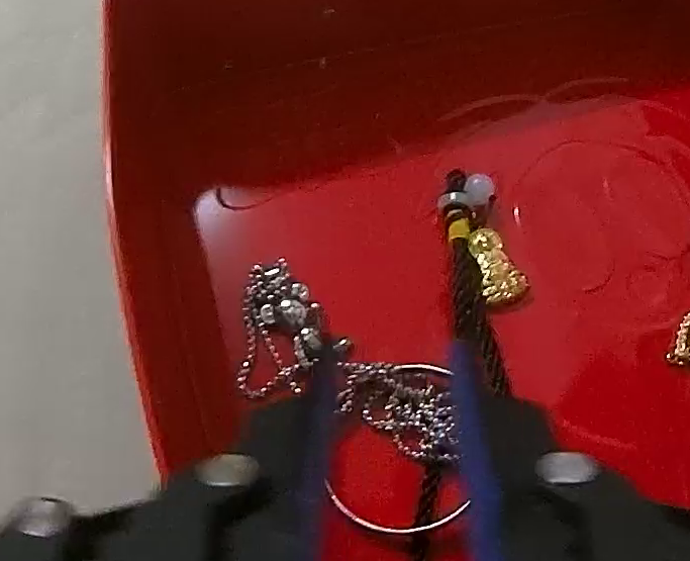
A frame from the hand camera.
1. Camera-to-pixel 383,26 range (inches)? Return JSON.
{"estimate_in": 8.6}
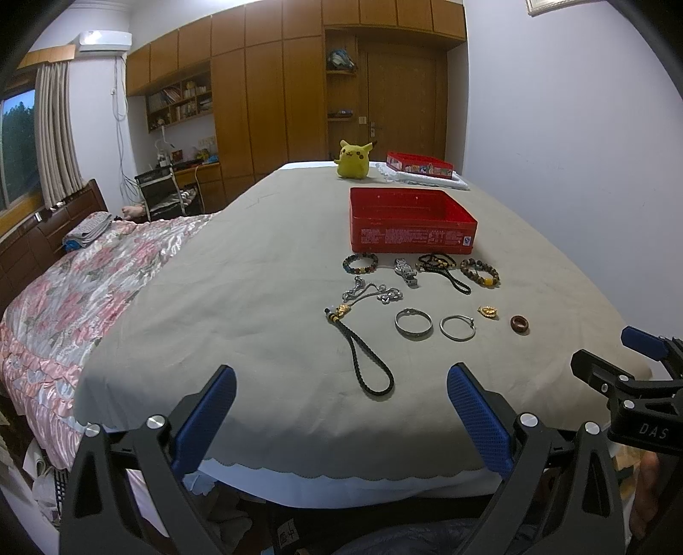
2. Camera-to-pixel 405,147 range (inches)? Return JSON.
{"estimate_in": 105.4}
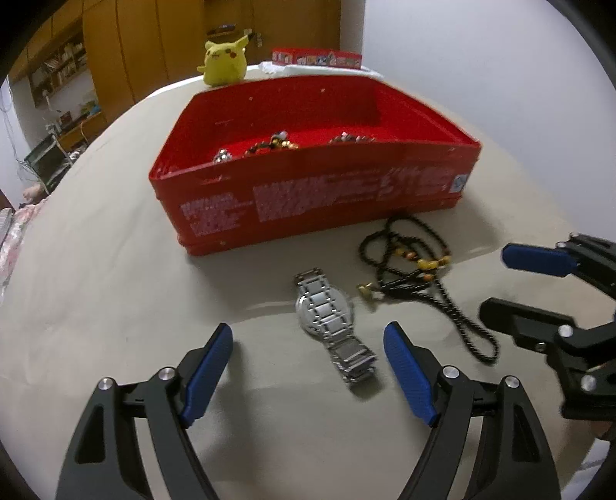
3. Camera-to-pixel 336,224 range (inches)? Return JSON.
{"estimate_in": 6.7}
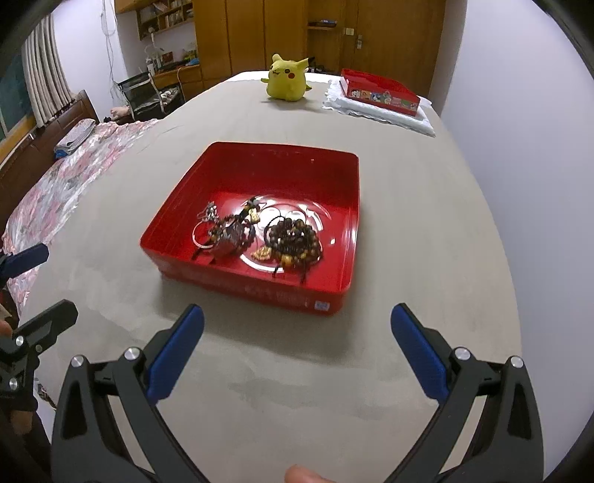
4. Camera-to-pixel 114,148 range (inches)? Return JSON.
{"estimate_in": 46.5}
